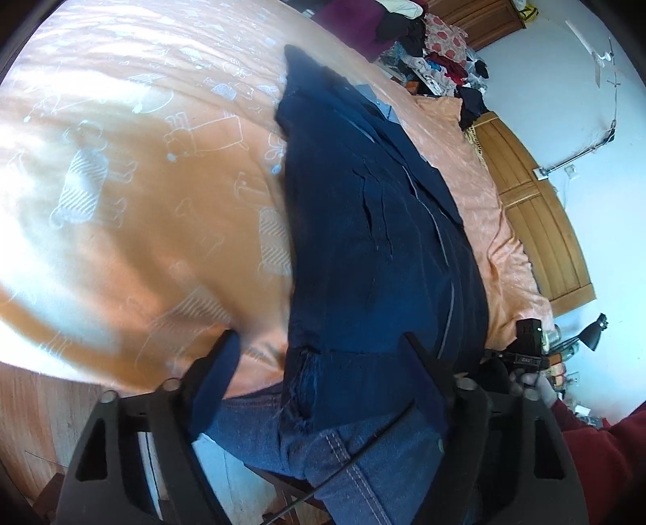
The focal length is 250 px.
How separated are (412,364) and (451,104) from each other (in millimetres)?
1907

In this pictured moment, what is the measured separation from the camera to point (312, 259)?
0.144m

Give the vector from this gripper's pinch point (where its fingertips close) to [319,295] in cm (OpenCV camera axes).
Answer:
(-0.1, -2.1, 0.7)

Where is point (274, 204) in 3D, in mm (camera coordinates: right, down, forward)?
(-27, -38, 141)

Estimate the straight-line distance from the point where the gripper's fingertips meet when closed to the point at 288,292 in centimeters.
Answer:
2.8

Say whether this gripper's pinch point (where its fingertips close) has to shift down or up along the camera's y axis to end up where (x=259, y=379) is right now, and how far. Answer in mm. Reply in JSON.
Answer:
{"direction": "down", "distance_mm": 23}

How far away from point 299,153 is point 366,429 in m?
0.220

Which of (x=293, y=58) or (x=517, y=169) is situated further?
(x=517, y=169)

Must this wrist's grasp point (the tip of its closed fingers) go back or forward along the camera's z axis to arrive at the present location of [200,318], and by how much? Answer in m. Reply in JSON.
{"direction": "back", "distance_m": 0.033}

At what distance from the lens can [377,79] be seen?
84.3 cm

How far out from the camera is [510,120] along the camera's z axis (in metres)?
1.256

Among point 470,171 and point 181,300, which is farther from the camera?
point 470,171

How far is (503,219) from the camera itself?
37.76 inches

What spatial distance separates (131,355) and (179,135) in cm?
11.4

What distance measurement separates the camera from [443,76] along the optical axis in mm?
1322

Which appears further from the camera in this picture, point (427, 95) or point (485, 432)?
point (427, 95)

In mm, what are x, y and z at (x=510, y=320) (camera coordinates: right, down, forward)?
(557, 151, 572)

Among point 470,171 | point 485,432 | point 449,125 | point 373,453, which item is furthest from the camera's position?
point 449,125

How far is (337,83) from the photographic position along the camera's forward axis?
1.171 ft

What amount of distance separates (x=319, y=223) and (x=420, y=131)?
3.056 ft

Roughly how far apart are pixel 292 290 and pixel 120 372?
0.097 metres

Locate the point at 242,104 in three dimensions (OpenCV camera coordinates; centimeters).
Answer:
(-6.7, -14.0, 17.2)

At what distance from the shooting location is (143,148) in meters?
0.089

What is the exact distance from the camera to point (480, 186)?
1.000 metres

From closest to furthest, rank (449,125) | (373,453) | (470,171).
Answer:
(373,453) < (470,171) < (449,125)

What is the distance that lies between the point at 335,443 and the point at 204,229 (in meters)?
0.177

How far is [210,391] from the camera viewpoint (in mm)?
74
